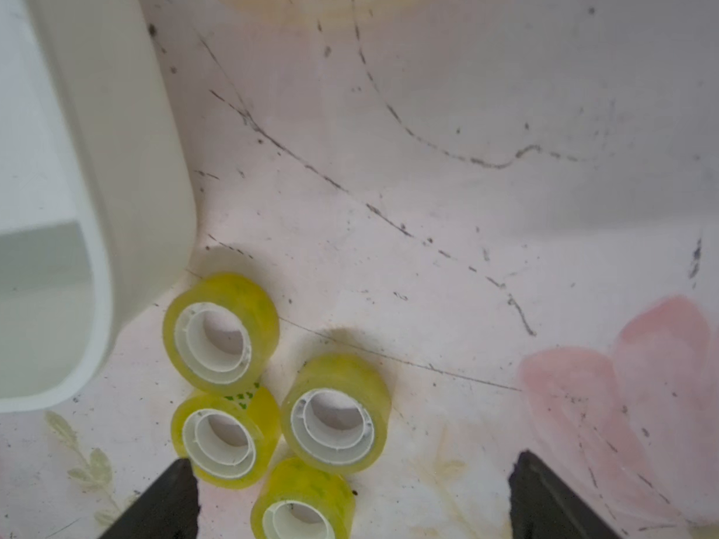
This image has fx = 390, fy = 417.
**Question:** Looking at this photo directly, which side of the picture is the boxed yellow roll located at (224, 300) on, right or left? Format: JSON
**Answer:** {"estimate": "left"}

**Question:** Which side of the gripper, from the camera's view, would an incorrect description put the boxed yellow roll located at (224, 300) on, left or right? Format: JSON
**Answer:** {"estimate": "right"}

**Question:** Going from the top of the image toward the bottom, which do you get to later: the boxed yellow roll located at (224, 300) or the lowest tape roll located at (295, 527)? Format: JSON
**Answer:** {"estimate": "the lowest tape roll"}

